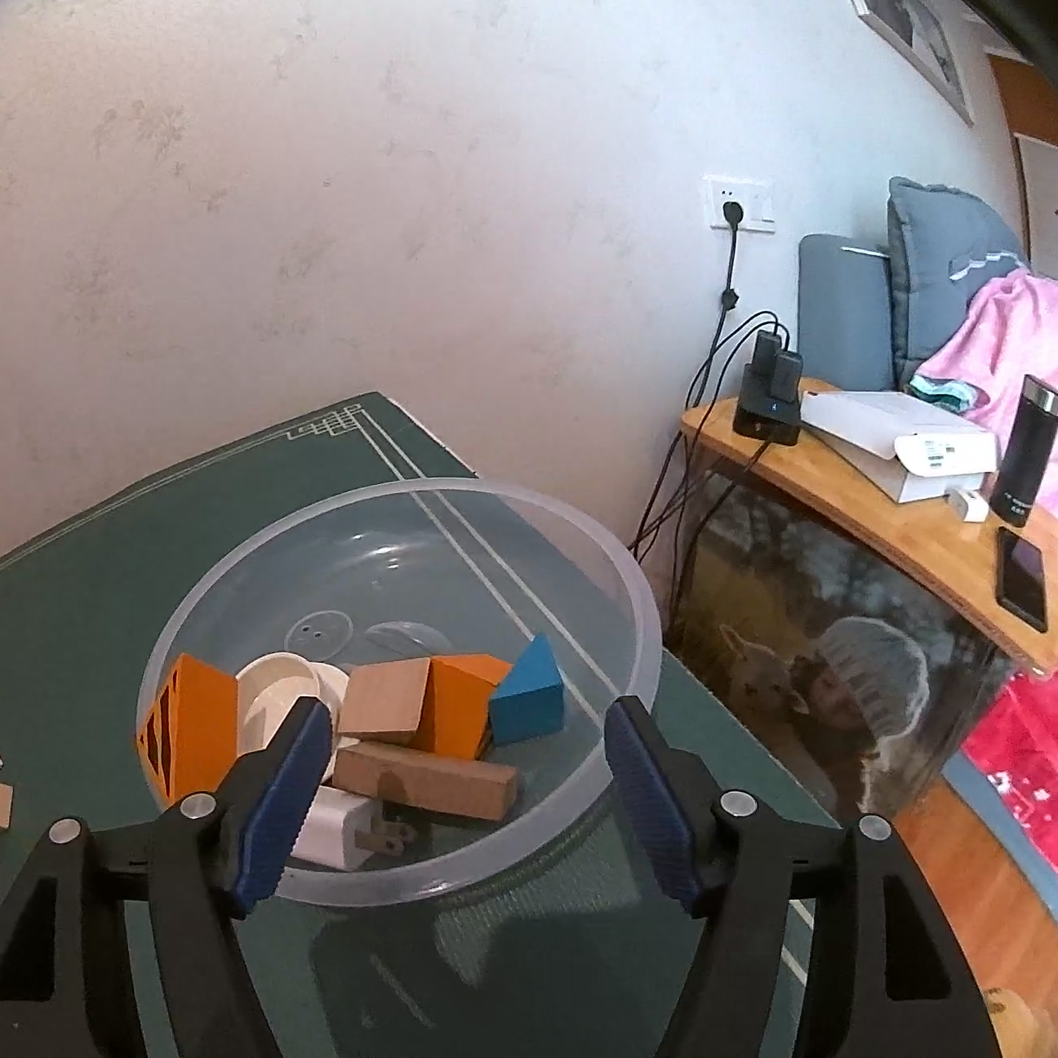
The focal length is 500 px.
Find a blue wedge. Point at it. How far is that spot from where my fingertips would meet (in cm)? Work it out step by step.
Where the fingertips would meet: at (476, 709), depth ≈ 12.9 cm
Blue wedge: at (528, 695), depth ≈ 16.9 cm
Ahead = object depth − fingertip depth = 16.9 − 12.9 = 4.0 cm
Right of the fingertips ≈ 1.8 cm
Down from the fingertips ≈ 0.7 cm
Distance = √(ahead² + right² + down²) = √(4.0² + 1.8² + 0.7²) = 4.4 cm
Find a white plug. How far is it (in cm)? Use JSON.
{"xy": [339, 822], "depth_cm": 13.5}
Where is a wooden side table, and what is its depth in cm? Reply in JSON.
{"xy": [877, 504], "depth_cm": 42.7}
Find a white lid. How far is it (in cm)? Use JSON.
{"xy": [277, 691], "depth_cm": 19.5}
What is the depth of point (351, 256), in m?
0.458
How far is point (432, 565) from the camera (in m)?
0.278
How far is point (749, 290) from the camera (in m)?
0.638
